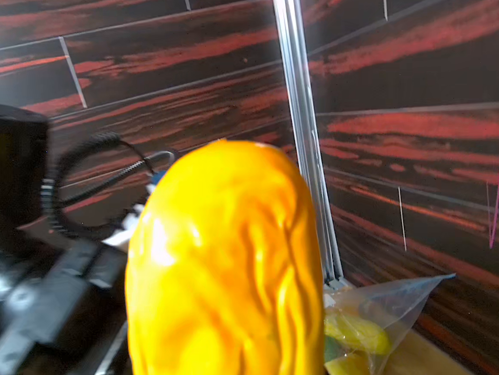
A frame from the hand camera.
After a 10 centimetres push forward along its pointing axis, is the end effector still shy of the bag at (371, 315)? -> yes
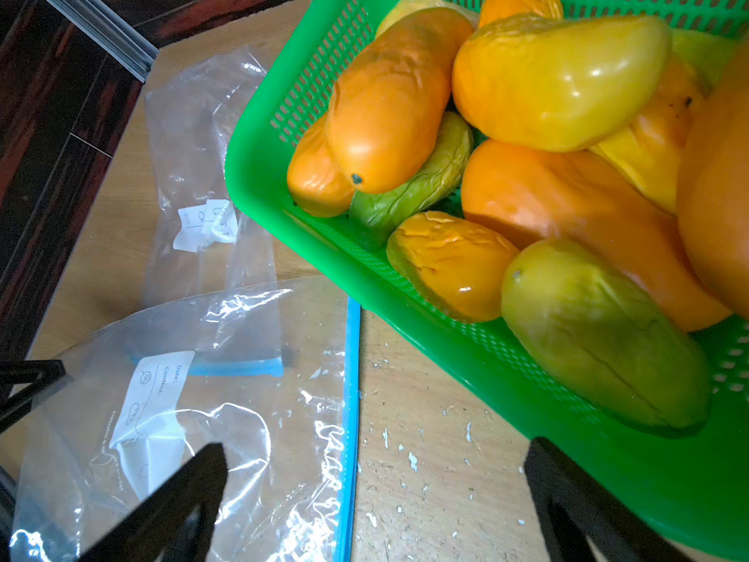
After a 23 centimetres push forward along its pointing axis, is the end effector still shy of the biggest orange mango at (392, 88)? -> no
